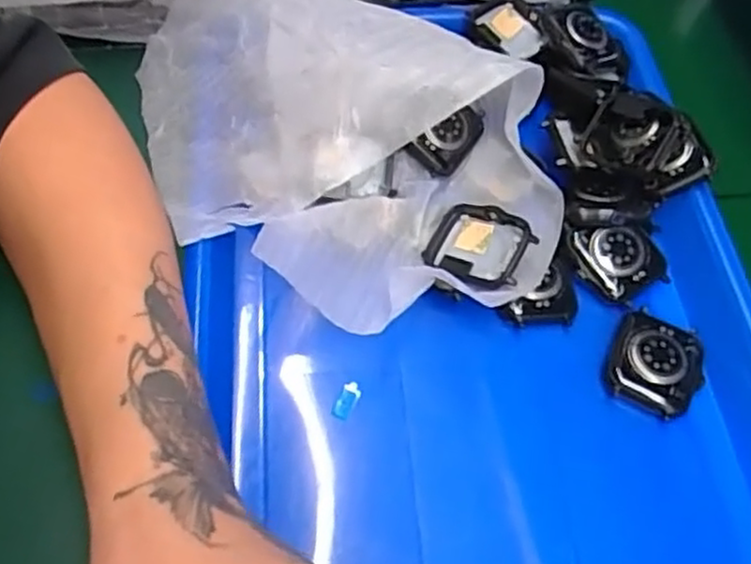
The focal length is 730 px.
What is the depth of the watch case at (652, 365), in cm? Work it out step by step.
Opposite edges: (610, 343), (701, 386)
True size ≈ 4.5 cm
Size in pixels = √((701 - 610)² + (386 - 343)²) = 101 px
Depth = focal length × true size / size in pixels = 730 × 4.5 / 101 = 32.5 cm
